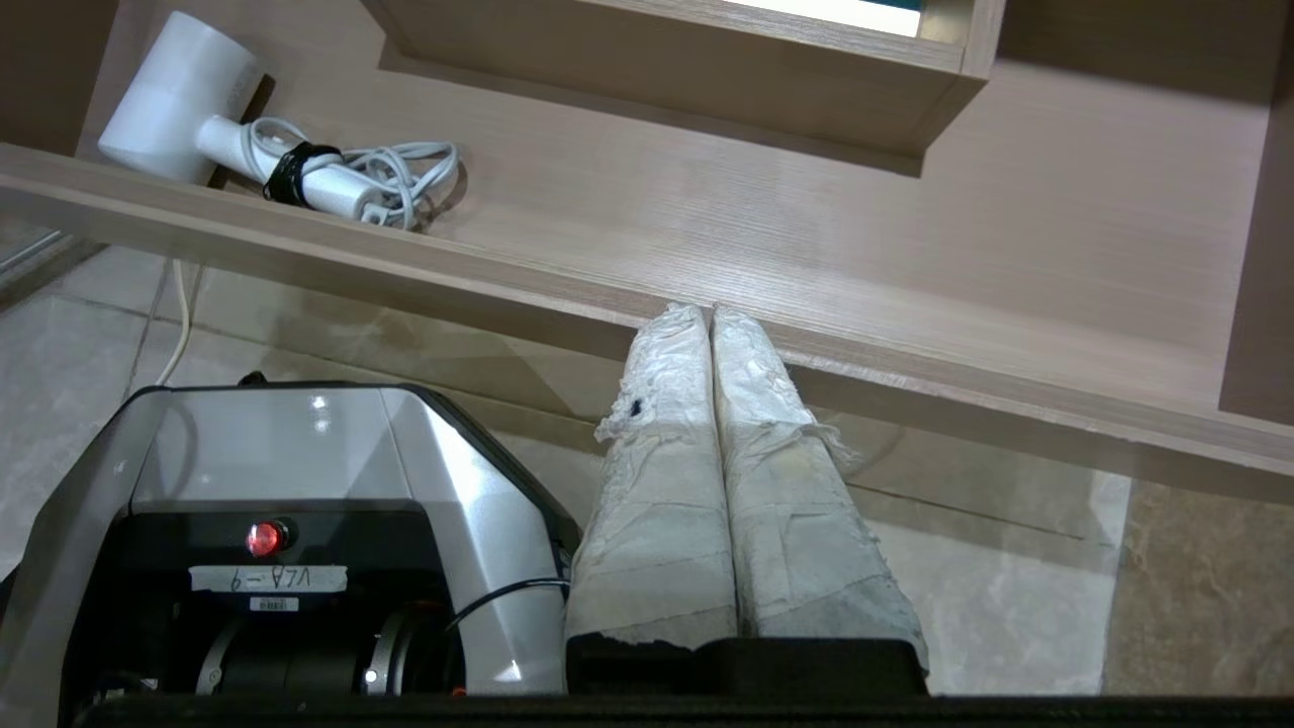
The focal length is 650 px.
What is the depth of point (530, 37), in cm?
45.2
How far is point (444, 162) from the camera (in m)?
0.502
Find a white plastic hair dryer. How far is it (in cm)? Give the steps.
Pixel: (173, 134)
Edge pixels: (133, 78), (413, 216)
Span in the image = √((413 − 133)² + (216 − 78)²) = 312 px
Actual span ≈ 22.0 cm
Distance from the camera = focal length × actual span ÷ span in the image = 650 × 22.0 ÷ 312 = 45.8 cm
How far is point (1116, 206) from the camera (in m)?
0.496
